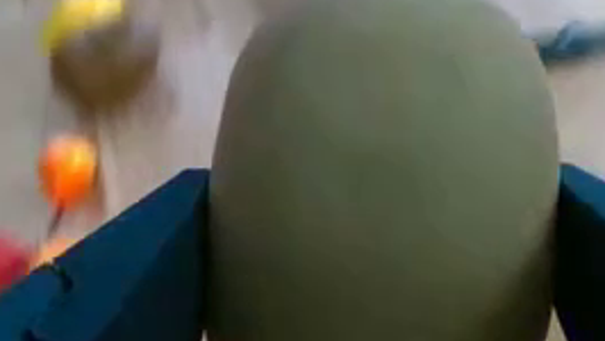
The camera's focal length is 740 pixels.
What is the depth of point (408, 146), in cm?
8.6
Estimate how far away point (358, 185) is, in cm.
8.6
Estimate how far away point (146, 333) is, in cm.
7.3
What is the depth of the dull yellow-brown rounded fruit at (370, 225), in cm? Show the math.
Actual size ≈ 4.3 cm
Opposite edges: (209, 222), (550, 229)
Size in the image = √((550 - 209)² + (229 - 222)²) = 341 px
Depth = focal length · actual size / size in the image = 740 · 4.3 / 341 = 9.3 cm
